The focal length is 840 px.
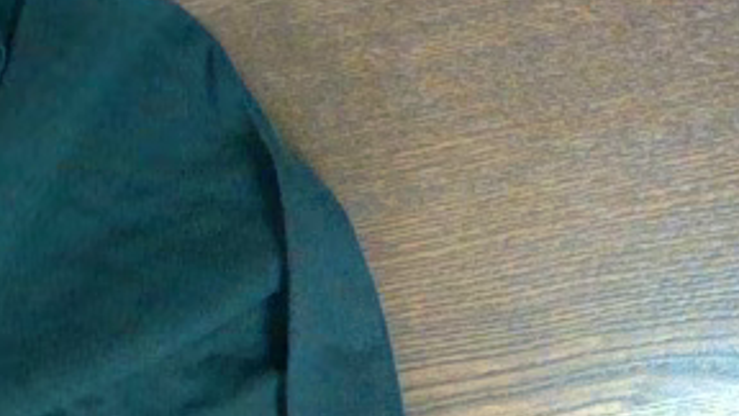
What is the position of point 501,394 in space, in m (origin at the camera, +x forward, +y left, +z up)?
(0.302, -0.048, -0.069)

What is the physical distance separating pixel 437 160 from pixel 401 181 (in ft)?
0.048

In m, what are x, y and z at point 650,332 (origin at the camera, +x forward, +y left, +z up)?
(0.299, -0.100, -0.045)

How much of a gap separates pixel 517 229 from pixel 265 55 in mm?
111

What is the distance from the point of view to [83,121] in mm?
310

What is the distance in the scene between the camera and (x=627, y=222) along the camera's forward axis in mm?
300

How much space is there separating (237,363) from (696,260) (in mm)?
170

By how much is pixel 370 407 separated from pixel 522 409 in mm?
56

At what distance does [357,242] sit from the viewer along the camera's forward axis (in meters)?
0.306

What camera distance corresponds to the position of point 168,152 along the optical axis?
1.017ft

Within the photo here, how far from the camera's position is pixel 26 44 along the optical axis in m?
0.309

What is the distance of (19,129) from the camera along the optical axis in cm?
30.9

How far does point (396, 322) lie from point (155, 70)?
12.8 cm

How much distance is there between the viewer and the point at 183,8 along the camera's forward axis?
30.9 centimetres

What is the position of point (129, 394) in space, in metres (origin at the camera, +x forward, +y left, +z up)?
(0.306, 0.091, -0.070)

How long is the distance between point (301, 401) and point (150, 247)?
0.081 m

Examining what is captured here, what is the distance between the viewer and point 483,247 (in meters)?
0.303

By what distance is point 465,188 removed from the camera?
0.304 m
